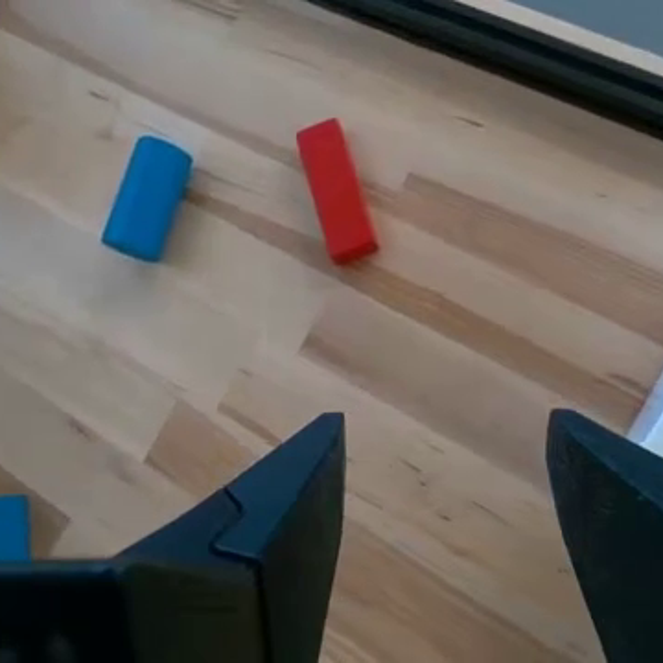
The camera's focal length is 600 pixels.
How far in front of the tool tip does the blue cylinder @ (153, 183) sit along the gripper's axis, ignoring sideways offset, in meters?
0.236
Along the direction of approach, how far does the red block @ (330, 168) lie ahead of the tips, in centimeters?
23.3
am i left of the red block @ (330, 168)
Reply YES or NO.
NO
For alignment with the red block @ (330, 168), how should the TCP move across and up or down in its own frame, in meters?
left by 0.045 / up by 0.026
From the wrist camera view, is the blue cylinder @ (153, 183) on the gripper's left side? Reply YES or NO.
YES
